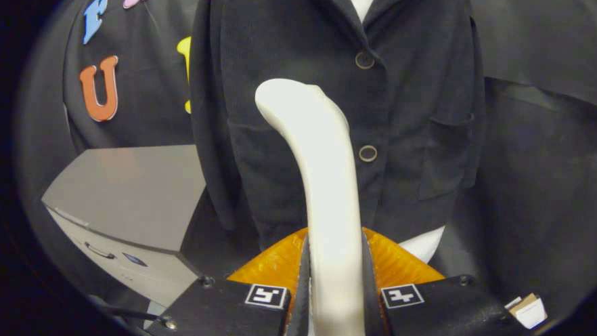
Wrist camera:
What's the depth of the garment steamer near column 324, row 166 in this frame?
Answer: roughly 120 millimeters
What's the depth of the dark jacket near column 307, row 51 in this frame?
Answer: roughly 191 millimeters
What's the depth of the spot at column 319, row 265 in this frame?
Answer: roughly 108 millimeters
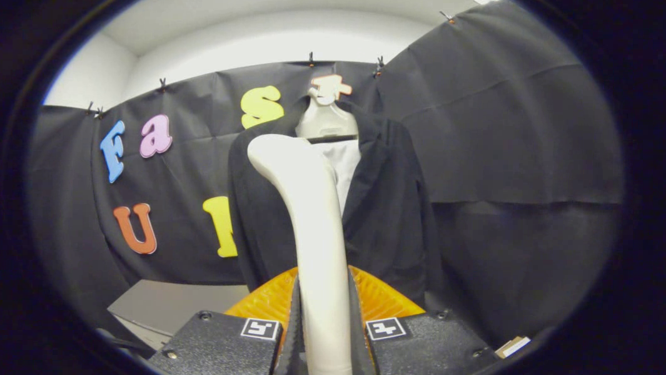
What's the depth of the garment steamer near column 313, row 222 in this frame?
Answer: roughly 117 millimeters
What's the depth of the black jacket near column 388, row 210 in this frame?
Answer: roughly 394 millimeters
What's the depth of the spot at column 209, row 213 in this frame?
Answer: roughly 719 millimeters
